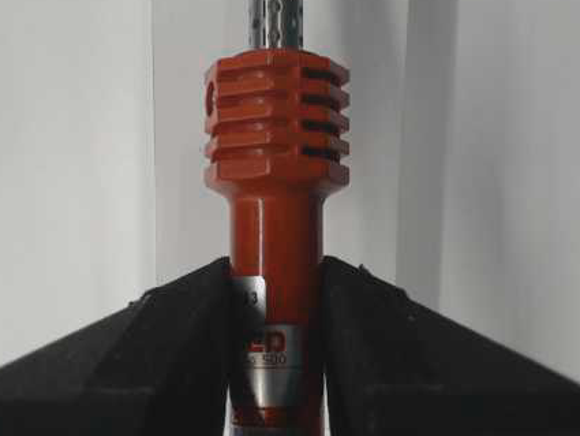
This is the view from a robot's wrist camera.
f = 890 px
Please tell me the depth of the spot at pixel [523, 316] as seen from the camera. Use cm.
22.2 cm.
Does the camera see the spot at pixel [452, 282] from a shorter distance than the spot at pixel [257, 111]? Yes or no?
No.
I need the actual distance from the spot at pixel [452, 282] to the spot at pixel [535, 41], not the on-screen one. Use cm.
6.0 cm.
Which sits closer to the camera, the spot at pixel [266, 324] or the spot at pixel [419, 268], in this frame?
The spot at pixel [266, 324].
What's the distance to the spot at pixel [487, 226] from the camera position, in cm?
21.8 cm.
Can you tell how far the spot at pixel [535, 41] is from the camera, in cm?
21.0 cm.
